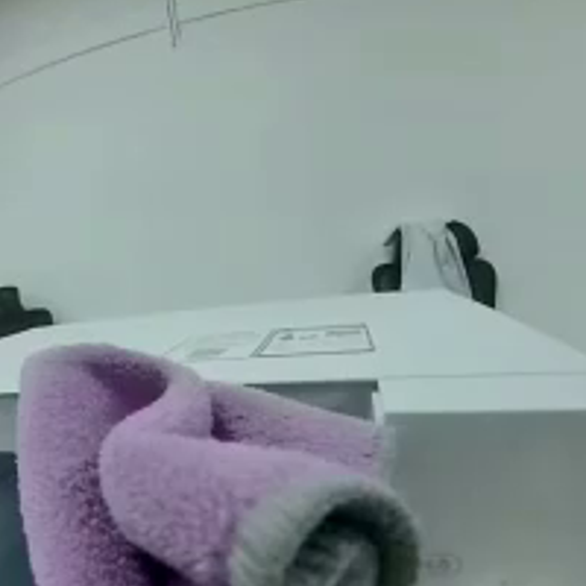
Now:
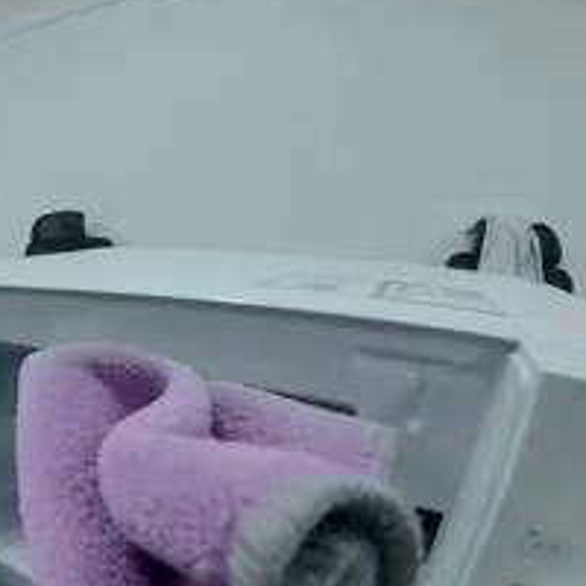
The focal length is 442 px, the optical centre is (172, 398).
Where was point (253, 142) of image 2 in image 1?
[169, 195]
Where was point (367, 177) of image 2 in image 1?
[282, 210]
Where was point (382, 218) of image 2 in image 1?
[303, 246]
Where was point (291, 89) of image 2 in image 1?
[197, 139]
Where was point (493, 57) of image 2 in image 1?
[380, 75]
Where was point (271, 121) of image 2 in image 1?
[182, 173]
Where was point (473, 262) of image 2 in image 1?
[395, 272]
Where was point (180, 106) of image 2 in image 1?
[94, 172]
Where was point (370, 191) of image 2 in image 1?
[287, 223]
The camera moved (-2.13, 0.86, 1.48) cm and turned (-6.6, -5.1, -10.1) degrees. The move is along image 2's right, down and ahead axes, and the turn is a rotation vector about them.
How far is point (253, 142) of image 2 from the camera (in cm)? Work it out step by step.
Same point in image 1: (169, 195)
Lens distortion: too large to triangulate
Depth ≈ 169.0 cm
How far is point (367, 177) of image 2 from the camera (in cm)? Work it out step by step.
Same point in image 1: (282, 210)
Lens distortion: too large to triangulate
Depth ≈ 155.4 cm
